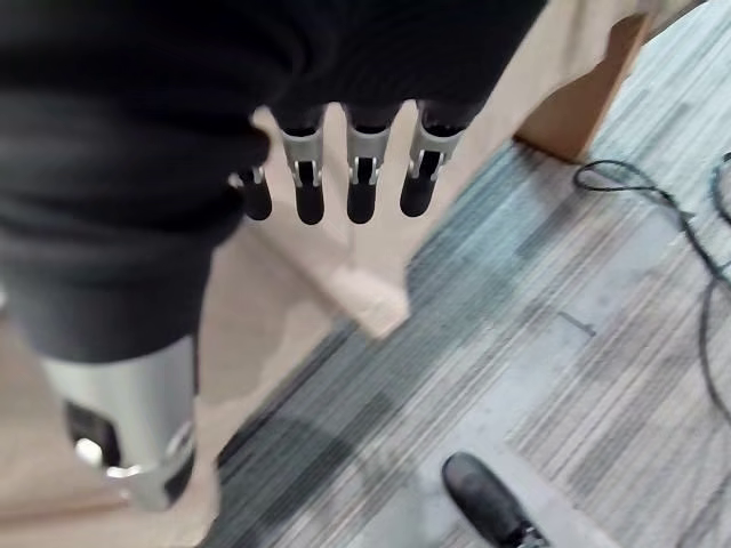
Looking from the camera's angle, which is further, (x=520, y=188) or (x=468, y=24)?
(x=520, y=188)

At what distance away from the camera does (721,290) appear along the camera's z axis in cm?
53.5

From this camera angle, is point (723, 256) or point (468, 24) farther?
point (723, 256)

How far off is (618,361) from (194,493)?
22.34 inches

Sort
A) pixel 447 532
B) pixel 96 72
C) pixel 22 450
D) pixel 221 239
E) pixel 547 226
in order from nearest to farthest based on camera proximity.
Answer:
pixel 96 72
pixel 221 239
pixel 22 450
pixel 447 532
pixel 547 226

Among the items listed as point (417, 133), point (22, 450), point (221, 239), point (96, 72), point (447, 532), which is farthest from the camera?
point (447, 532)

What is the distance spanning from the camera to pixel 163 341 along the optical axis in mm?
66

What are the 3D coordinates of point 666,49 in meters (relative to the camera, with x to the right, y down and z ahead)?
(0.652, -0.518, 0.745)

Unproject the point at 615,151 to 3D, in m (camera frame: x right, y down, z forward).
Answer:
(0.482, -0.269, 0.672)

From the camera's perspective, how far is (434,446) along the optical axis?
52.2cm

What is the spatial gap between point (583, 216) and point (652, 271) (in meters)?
0.138

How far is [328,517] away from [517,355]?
0.369m

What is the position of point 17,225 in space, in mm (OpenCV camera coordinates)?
(-46, -9, 48)

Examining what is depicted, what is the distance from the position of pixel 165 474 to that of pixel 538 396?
1.808 ft

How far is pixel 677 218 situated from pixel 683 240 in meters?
0.041

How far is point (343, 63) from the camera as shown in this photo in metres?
0.065

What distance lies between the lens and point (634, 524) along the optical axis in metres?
0.450

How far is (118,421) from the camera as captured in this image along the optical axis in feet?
0.227

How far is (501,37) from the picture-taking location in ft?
0.229

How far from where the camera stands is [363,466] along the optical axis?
0.528 m

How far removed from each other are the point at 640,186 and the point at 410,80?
30.02 inches

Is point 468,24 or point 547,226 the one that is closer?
point 468,24

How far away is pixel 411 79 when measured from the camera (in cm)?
7.2
